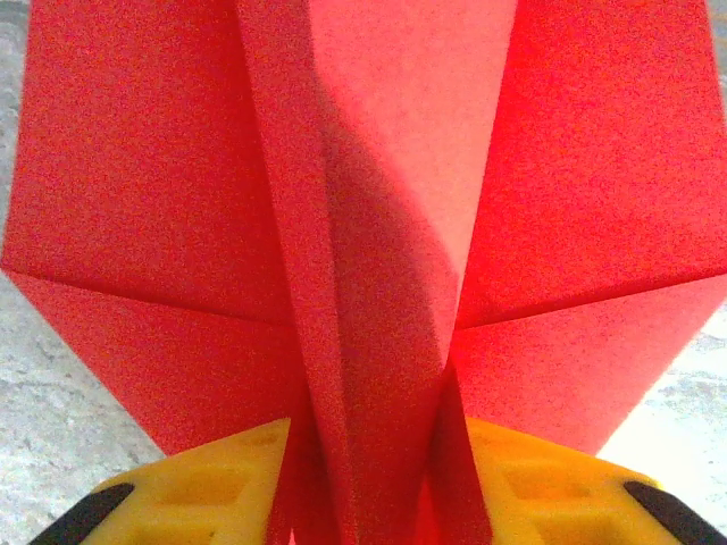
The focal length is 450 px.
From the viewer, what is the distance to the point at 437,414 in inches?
3.17

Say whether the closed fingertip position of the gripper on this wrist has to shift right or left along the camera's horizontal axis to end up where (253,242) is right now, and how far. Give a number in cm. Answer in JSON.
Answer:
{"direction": "left", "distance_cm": 2.3}

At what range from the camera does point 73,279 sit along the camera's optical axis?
8.5 centimetres

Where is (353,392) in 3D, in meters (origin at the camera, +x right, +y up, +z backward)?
(-0.002, -0.018, -0.066)

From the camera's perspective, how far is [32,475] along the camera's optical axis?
0.10m

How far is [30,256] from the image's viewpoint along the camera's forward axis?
0.278ft

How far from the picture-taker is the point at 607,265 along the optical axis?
0.267 ft

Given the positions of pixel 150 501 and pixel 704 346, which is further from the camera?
pixel 704 346

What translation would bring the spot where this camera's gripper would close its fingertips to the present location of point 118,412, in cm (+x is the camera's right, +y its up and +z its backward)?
(-5.6, 0.5, -0.3)

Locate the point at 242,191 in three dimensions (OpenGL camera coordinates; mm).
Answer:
(-23, 15, -82)

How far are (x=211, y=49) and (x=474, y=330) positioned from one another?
0.07 m

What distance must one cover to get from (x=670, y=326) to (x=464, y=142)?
5.6cm

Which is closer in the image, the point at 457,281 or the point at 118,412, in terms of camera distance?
the point at 457,281

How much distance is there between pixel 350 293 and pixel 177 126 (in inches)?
1.89

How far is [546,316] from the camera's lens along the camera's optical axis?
0.08m

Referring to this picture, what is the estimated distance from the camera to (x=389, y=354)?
0.07 metres

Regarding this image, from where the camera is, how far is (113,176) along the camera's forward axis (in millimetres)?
83

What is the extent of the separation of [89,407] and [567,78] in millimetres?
115

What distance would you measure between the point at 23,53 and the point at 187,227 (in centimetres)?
4.7

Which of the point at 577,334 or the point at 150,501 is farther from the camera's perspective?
the point at 577,334

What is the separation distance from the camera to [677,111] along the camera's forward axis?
76 mm

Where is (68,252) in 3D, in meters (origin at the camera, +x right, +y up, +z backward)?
(-0.058, 0.004, -0.084)

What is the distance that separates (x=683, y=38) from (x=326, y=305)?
0.07m

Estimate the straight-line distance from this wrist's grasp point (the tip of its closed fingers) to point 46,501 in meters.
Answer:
0.08
